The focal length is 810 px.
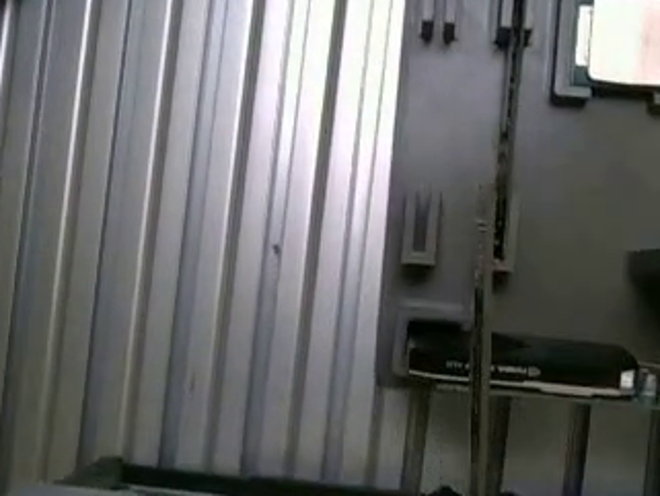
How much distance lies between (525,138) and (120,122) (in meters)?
0.198

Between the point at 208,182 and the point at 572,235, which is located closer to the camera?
the point at 572,235

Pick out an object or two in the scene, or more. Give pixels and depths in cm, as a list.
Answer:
- grey parts tray (615, 200): 37.5 cm

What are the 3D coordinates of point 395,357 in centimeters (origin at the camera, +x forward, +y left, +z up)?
(34.9, -2.9, -4.7)

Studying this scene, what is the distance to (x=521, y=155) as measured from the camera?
0.381m

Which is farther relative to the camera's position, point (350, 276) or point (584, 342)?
point (350, 276)

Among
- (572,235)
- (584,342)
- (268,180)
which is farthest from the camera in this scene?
(268,180)

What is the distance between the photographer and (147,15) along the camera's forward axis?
1.350ft

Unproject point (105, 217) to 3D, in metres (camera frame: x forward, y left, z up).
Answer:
(0.409, 0.109, 0.015)

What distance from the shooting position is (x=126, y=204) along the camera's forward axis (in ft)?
1.330

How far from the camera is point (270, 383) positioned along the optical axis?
39.5cm

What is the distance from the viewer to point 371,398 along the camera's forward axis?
0.391m

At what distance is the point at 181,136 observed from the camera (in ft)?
1.330

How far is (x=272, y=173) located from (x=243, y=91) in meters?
0.043

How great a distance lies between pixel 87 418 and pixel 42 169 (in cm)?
12.4

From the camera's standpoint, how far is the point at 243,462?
0.394 metres

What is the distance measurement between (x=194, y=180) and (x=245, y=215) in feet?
0.104

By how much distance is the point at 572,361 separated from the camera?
30.8 cm
